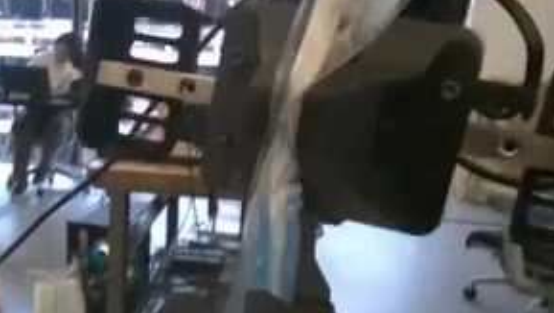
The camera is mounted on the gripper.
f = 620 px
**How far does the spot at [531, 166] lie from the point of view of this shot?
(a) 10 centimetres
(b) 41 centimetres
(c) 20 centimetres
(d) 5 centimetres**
c

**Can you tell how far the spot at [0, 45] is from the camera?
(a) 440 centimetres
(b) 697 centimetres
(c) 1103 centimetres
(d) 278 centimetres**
a

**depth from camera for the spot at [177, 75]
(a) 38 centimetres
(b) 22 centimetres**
b

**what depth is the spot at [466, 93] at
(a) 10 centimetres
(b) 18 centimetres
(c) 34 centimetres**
b

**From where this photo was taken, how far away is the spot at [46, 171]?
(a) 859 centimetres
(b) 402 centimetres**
b

